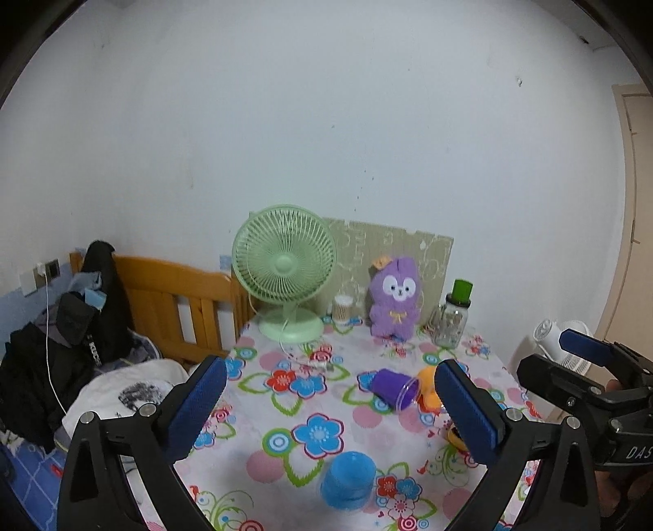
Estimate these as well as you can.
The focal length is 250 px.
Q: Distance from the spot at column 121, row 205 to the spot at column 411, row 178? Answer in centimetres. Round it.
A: 99 cm
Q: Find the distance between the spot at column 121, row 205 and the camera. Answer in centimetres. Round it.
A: 65 cm
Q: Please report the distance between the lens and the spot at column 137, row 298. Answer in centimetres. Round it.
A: 73 cm
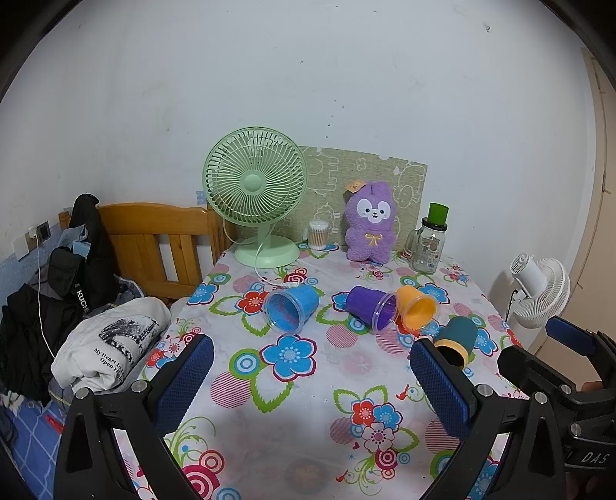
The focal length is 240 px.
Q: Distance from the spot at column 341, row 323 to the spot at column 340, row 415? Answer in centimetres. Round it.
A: 18 cm
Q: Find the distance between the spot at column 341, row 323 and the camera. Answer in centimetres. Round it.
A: 41 cm
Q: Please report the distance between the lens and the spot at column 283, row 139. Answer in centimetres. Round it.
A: 41 cm
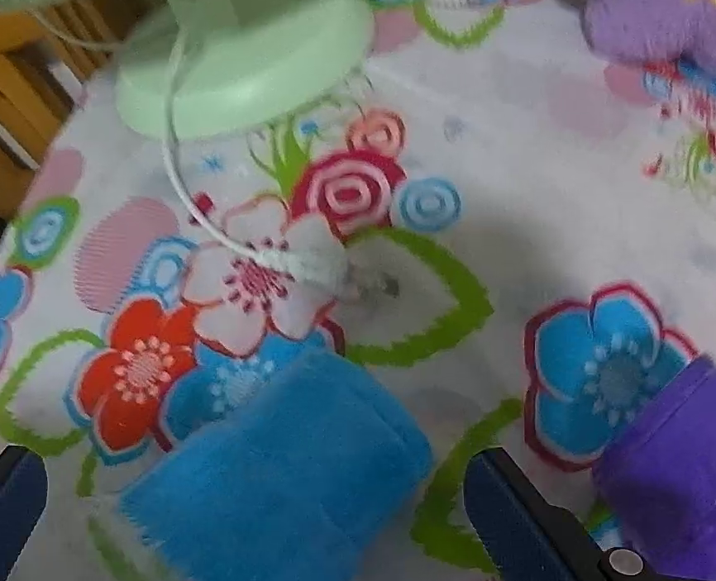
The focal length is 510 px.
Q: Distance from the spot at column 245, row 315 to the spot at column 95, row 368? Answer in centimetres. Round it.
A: 7 cm
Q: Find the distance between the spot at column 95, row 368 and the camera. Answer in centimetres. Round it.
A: 20 cm
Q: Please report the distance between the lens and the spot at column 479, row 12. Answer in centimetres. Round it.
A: 28 cm
